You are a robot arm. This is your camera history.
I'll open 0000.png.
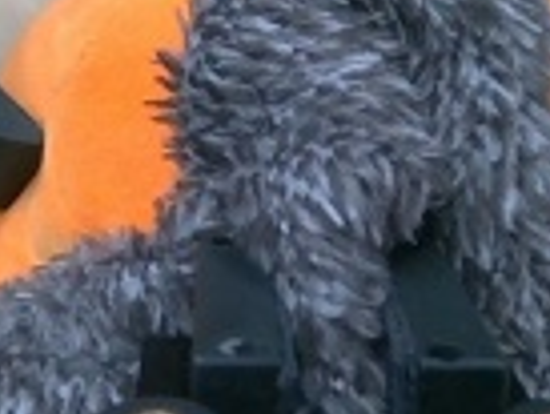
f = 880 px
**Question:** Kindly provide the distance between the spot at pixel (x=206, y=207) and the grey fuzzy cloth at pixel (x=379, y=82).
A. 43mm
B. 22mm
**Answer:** B

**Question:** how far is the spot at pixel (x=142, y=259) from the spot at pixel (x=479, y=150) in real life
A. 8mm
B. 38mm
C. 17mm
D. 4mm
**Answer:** B

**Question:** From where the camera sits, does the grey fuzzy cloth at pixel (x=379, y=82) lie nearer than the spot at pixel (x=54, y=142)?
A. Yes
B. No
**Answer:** A

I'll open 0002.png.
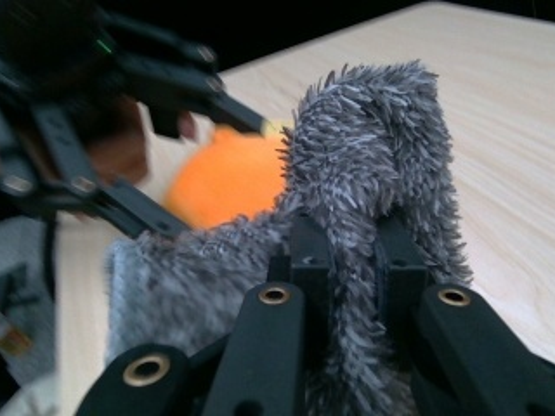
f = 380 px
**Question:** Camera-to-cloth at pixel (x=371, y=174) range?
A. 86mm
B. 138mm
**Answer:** A

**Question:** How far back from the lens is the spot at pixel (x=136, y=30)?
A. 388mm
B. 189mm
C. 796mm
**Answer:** B

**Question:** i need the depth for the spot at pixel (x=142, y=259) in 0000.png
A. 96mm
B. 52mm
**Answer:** A

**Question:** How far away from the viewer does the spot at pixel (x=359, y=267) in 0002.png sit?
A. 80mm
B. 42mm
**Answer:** A

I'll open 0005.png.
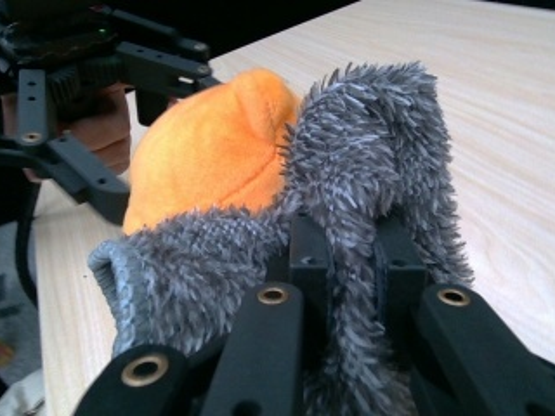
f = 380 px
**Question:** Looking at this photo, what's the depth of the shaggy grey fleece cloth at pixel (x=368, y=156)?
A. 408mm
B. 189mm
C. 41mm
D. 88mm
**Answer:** D

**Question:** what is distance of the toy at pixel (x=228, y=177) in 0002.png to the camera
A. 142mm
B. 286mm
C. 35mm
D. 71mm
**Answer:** A

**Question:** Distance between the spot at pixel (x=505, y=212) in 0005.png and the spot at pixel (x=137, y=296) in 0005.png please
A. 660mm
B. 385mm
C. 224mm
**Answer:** C

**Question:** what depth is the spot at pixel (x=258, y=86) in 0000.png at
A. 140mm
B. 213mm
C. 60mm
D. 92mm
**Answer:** D

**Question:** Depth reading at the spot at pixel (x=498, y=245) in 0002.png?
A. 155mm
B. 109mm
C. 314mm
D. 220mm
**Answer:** D

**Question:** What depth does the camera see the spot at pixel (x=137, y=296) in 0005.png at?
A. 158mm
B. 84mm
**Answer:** B

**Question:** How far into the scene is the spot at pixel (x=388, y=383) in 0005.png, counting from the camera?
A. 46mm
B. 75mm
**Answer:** B

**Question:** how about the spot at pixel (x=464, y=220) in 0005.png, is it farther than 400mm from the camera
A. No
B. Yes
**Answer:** A

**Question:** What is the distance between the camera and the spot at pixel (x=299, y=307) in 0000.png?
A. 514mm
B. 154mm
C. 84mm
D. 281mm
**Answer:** C

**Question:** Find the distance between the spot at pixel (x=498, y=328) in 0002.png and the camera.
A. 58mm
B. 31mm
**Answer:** A

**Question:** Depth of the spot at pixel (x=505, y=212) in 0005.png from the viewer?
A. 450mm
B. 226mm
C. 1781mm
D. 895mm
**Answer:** B

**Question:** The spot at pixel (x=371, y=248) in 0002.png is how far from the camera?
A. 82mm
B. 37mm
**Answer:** A

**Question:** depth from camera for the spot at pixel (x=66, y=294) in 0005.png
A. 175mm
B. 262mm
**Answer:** B

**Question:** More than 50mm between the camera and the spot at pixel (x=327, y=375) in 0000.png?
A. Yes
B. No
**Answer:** A

